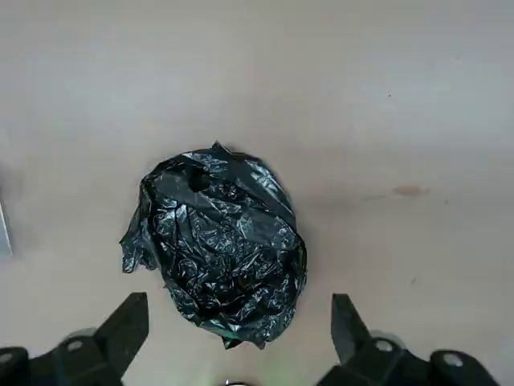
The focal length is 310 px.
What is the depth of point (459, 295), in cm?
69.2
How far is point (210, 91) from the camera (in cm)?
56.5
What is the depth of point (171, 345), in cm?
68.7
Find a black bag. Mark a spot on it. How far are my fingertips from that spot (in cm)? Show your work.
Where the fingertips would meet: at (241, 298), depth ≈ 15.6 cm
Black bag: at (222, 273), depth ≈ 64.1 cm
Forward = object depth - fingertip depth = 64.1 - 15.6 = 48.5 cm
Right of the fingertips ≈ -6.6 cm
Down from the fingertips ≈ 10.6 cm
Distance = √(forward² + right² + down²) = √(48.5² + (-6.6)² + 10.6²) = 50.1 cm
